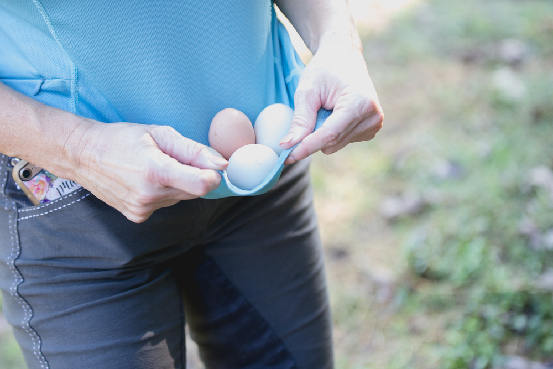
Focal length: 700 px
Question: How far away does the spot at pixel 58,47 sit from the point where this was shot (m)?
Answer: Approx. 0.593 metres

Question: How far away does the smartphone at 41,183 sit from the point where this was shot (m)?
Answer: Approx. 0.622 metres

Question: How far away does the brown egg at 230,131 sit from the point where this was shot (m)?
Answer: Approx. 0.672 metres

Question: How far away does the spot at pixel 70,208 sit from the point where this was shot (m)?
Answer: Approx. 0.623 metres

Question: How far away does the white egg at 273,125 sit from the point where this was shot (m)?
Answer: Approx. 0.707 metres

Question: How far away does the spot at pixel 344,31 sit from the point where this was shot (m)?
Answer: Approx. 0.709 metres

